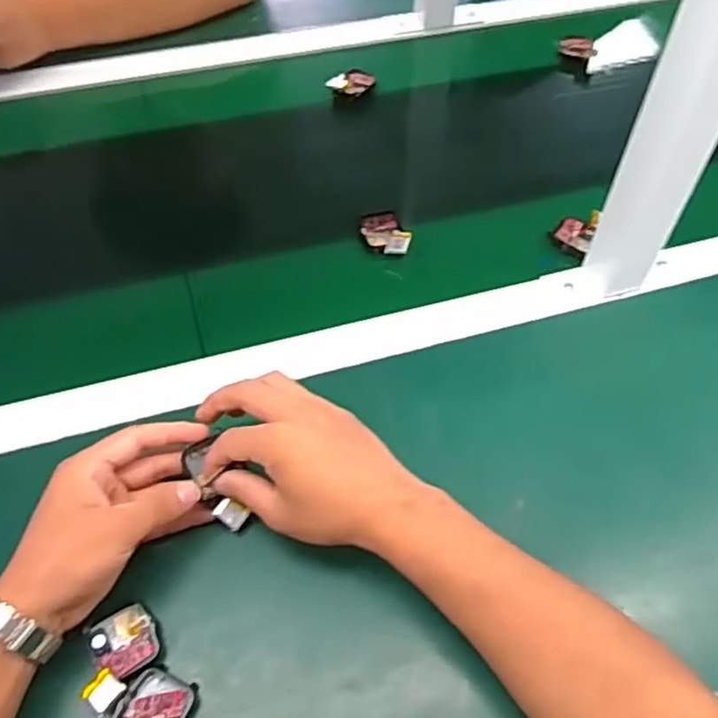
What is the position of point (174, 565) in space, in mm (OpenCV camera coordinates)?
(-120, 134, 437)

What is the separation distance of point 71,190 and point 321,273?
0.599m

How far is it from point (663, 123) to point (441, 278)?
8.53 inches

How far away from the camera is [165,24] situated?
0.802 m

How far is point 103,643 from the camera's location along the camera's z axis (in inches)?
15.91

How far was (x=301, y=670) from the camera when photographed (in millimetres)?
400

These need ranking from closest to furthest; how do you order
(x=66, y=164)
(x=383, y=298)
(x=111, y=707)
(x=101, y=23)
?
(x=111, y=707), (x=383, y=298), (x=101, y=23), (x=66, y=164)

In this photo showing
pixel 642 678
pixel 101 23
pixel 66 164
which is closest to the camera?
pixel 642 678

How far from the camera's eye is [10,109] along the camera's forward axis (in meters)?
0.811

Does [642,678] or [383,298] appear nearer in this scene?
[642,678]

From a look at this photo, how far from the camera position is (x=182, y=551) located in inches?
17.35

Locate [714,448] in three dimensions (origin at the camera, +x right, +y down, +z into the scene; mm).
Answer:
(278, 70, 511)

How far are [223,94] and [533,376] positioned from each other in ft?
2.428

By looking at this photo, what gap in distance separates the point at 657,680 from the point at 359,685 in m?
0.167

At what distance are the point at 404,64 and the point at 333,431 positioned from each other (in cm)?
62.8

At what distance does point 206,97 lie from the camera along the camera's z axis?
1022 millimetres

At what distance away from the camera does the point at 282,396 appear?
415 millimetres

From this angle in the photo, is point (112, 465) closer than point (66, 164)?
Yes

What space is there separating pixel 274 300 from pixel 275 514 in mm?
238

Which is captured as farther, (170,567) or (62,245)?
(62,245)

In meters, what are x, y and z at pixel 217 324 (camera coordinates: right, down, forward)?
(-0.115, -0.028, 0.561)

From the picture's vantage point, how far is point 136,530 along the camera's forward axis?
1.291 ft

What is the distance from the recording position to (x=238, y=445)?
15.89 inches
